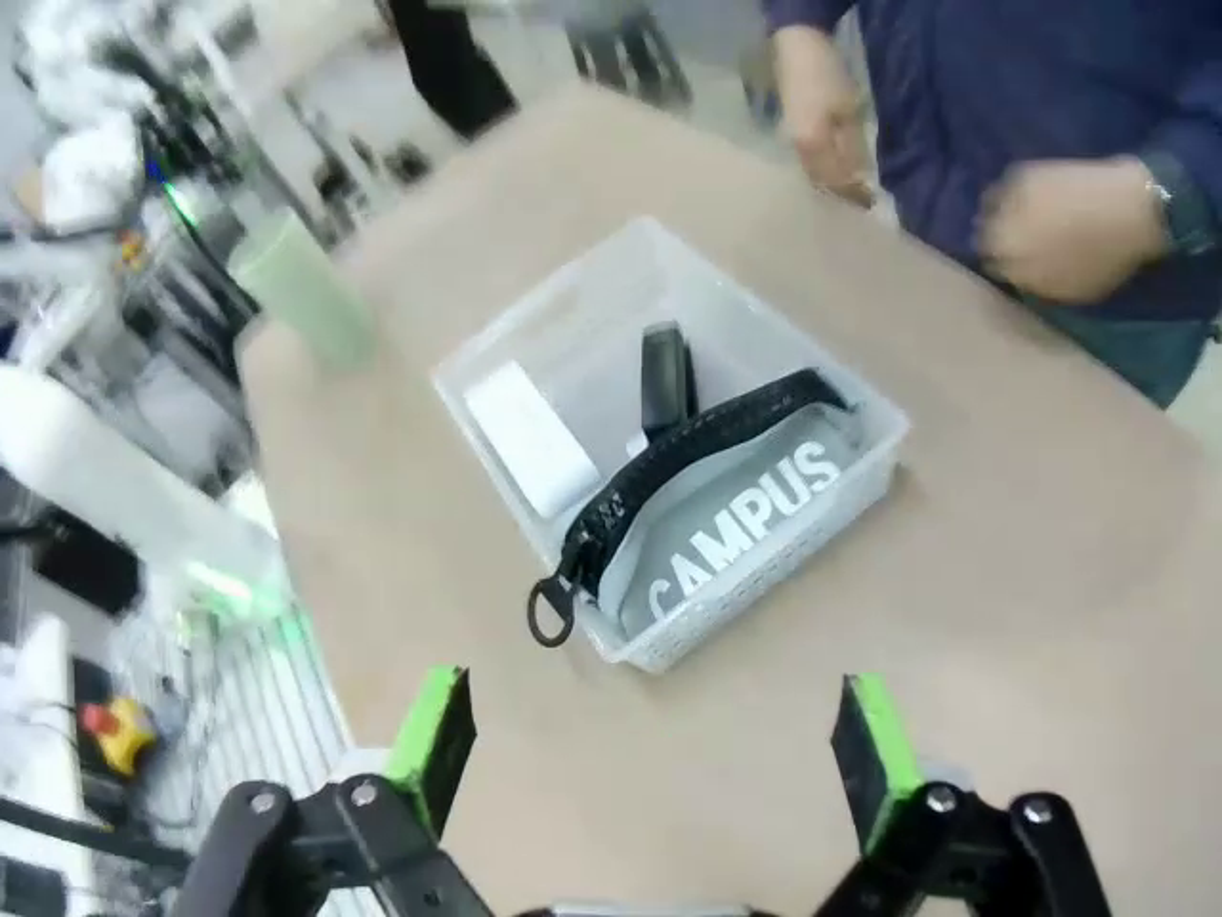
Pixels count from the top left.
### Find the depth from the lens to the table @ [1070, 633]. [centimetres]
31.4 centimeters

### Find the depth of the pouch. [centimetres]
40.5 centimeters

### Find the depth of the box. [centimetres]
46.5 centimeters

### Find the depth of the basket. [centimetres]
37.8 centimeters

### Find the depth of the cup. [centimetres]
65.4 centimeters

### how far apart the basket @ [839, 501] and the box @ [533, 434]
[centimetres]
20.4 centimeters

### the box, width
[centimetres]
4.7 centimeters

